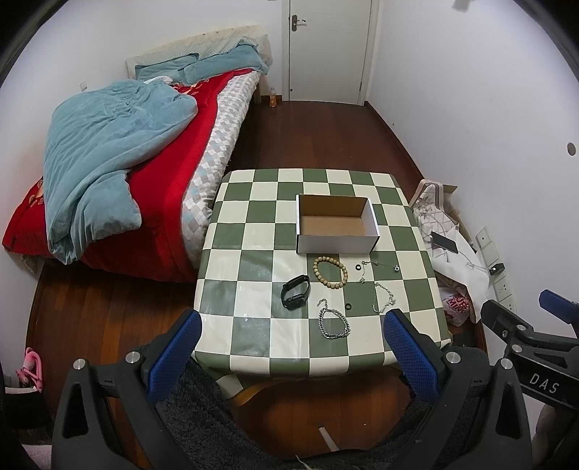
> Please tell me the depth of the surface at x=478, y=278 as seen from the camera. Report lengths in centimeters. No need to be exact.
About 64 centimeters.
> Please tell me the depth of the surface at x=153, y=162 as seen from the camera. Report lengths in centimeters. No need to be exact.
About 61 centimeters.
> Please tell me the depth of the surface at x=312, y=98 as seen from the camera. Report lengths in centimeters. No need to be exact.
About 203 centimeters.
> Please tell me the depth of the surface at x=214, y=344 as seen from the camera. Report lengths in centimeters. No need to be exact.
About 38 centimeters.
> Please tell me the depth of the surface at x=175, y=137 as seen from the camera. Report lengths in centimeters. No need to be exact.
About 70 centimeters.
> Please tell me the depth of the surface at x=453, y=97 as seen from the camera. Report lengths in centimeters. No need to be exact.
About 76 centimeters.
